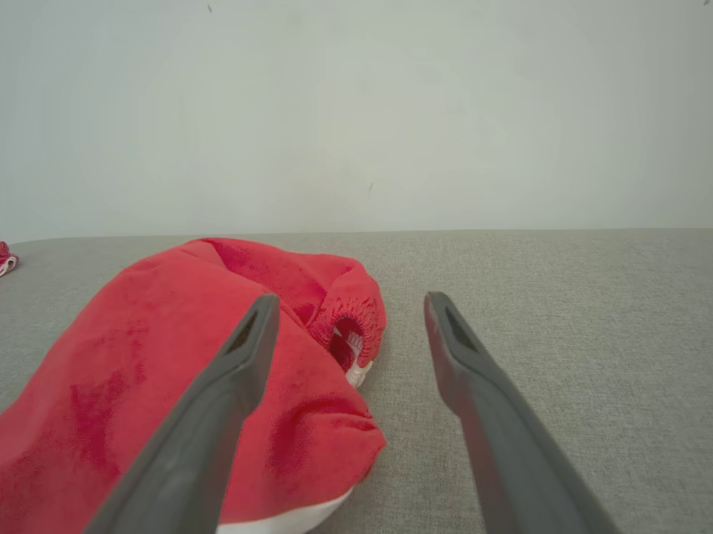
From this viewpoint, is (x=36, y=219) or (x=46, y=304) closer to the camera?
(x=46, y=304)

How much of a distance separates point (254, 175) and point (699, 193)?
0.631 m

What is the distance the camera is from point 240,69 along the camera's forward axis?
0.515 m

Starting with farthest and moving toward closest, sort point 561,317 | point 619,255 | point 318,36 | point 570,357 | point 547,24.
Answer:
point 318,36, point 547,24, point 619,255, point 561,317, point 570,357

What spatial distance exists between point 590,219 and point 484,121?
0.686 ft

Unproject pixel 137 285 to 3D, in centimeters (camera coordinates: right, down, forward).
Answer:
(-11.5, 1.0, 19.4)

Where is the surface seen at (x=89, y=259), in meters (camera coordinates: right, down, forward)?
(-0.299, -0.008, 0.412)

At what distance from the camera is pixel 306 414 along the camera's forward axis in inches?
5.66

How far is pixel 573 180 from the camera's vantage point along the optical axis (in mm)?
492

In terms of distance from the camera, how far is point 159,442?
0.063 meters

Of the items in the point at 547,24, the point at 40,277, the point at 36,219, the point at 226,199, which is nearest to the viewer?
the point at 40,277

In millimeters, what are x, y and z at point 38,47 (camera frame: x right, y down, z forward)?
(-475, -330, 557)

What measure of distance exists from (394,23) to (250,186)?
303mm

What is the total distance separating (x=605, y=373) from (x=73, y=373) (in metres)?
0.274

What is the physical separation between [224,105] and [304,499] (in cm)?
54.9

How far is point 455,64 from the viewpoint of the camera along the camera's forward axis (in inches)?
18.18

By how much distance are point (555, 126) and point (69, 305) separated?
0.576 m

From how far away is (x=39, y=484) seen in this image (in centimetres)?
14.0

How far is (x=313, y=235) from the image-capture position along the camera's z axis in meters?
0.432

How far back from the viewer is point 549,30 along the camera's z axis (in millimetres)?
426

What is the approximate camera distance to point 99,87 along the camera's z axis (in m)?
0.567

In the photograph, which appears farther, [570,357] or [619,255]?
[619,255]
